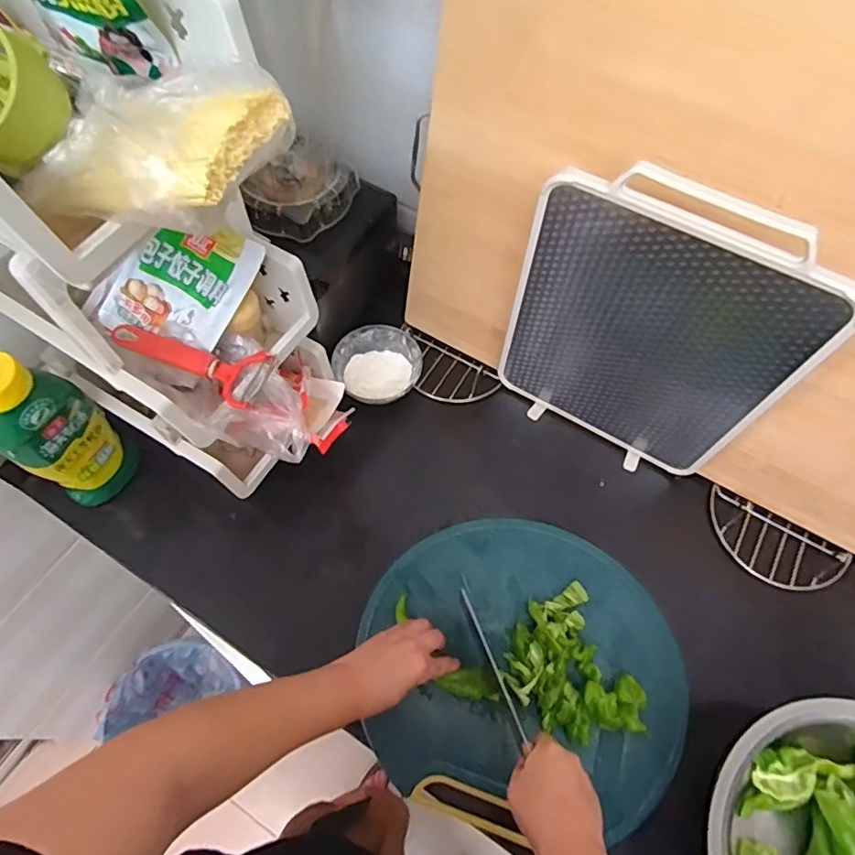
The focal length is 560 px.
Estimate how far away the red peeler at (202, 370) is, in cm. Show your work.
Endpoints: (111, 331), (249, 405)
Real span: about 15.8 cm
Apparent span = sqrt((249 - 111)^2 + (405 - 331)^2) = 157 px
Distance from the camera = focal length * real span / apparent span = 560 * 15.8 / 157 = 56.4 cm
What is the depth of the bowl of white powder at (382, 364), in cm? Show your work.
Endpoints: (331, 364), (422, 364)
Real span: about 12.9 cm
Apparent span = 422 - 331 = 91 px
Distance from the camera = focal length * real span / apparent span = 560 * 12.9 / 91 = 79.4 cm
